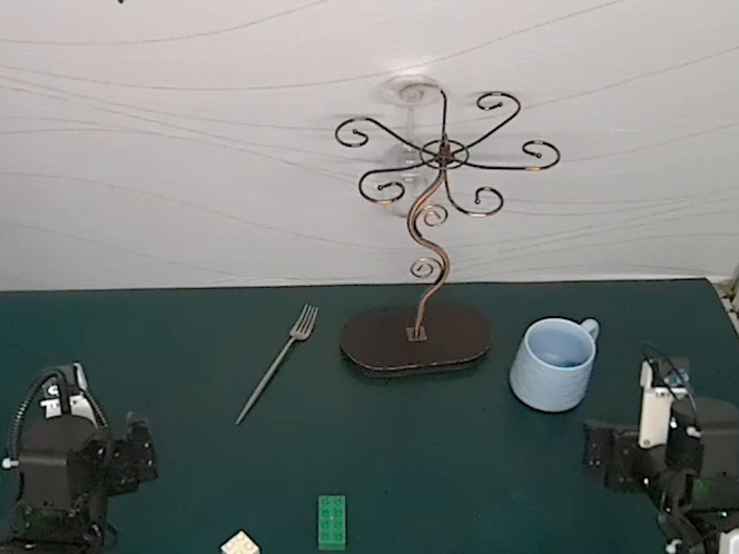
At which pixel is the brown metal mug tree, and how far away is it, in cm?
(398, 338), 116.8 cm
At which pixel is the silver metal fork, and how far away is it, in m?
(305, 323), 1.193 m
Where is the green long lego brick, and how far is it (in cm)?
(331, 508), 99.2 cm
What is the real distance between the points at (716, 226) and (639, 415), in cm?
48.3
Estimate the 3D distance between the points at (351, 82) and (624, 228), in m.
0.468
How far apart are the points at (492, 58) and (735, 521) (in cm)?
59.6
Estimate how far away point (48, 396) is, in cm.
74.9
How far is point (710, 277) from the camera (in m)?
1.283
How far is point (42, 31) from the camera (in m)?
0.948
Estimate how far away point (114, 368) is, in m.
1.123
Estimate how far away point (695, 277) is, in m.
1.276
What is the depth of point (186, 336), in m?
1.183
